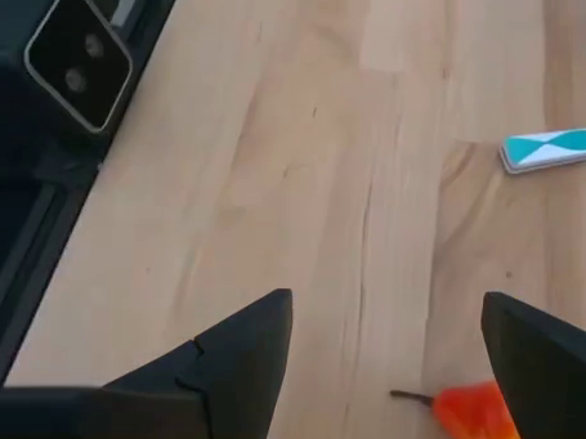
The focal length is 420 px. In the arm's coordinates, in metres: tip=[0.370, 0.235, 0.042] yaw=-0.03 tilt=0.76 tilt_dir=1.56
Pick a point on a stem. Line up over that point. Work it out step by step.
Stem: at (415, 397)
Where the gripper would land: (385, 337)
Offset right in the image ~ 0.011 m
Offset up in the image ~ -0.021 m
Image right, in the arm's axes = (cos(yaw), sin(yaw)) = (cos(-0.03), sin(-0.03)) = (1.000, -0.030)
Image up, in the arm's axes = (-sin(yaw), cos(yaw)) = (0.030, 1.000)
Move = offset right * image right + offset up * image up = 0.011 * (1.000, -0.030) + (-0.021) * (0.030, 1.000) = (0.010, -0.021) m
Target = tip + move = (0.370, 0.235) + (0.010, -0.021) = (0.380, 0.214) m
Length of the move = sqrt(0.010**2 + (-0.021)**2) = 0.023 m
Lined up before the move (within 0.02 m)? 0.023 >= 0.02, so no
